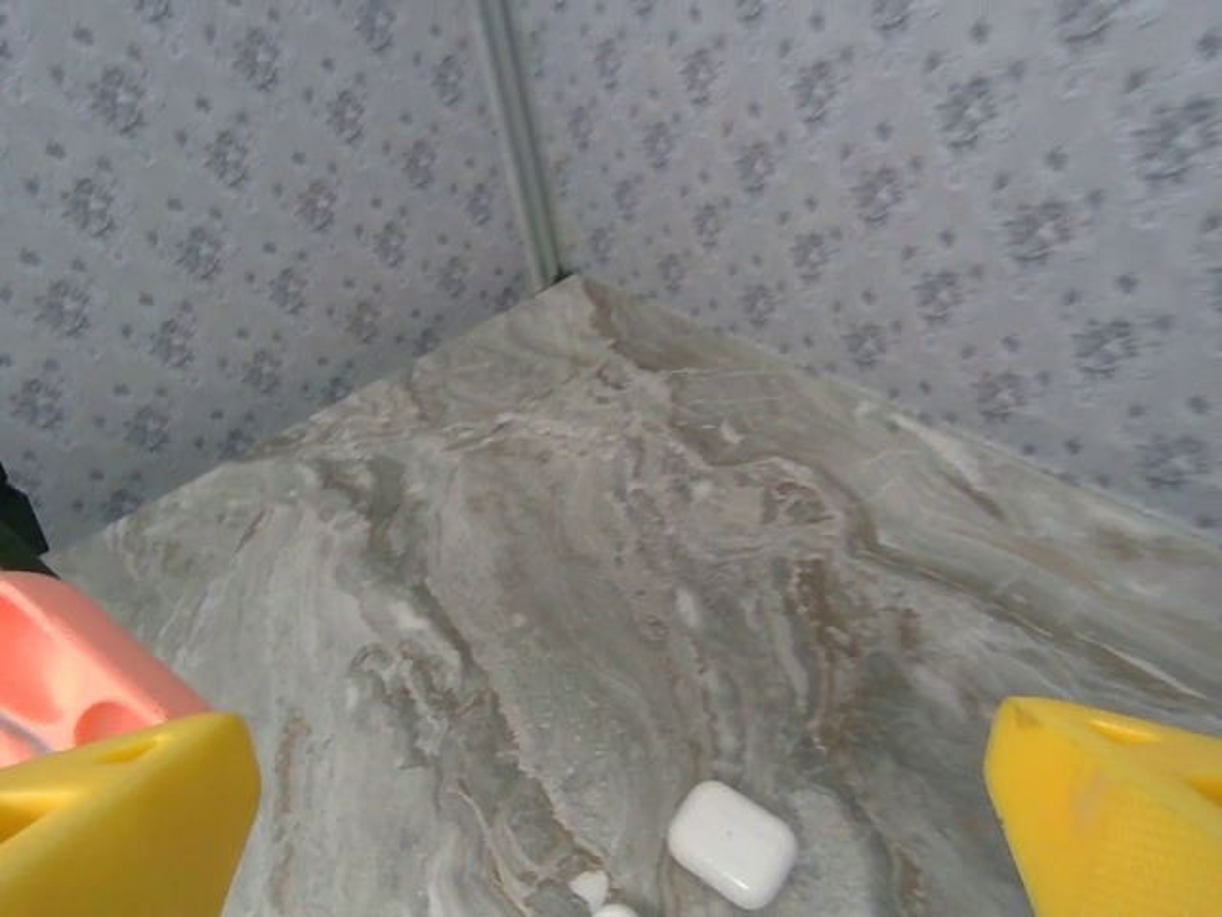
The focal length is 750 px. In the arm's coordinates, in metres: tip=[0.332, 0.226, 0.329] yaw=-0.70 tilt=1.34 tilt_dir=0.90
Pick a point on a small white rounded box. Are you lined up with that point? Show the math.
Small white rounded box: at (732, 841)
Where the gripper would land, going straight down: below the picture
Offset right in the picture ~ 0.019 m
Offset up in the picture ~ 0.114 m
Picture right, in the arm's axes = (cos(yaw), sin(yaw)) = (cos(-0.70), sin(-0.70)) = (0.765, -0.644)
Picture up, in the arm's axes = (-sin(yaw), cos(yaw)) = (0.644, 0.765)
Move = offset right * picture right + offset up * picture up = 0.019 * (0.765, -0.644) + 0.114 * (0.644, 0.765) = (0.088, 0.075) m
Goal = tip + move = (0.332, 0.226) + (0.088, 0.075) = (0.420, 0.301) m
Distance to move = sqrt(0.088**2 + 0.075**2) = 0.116 m
Lined up (within 0.02 m)? 0.116 >= 0.02, so no
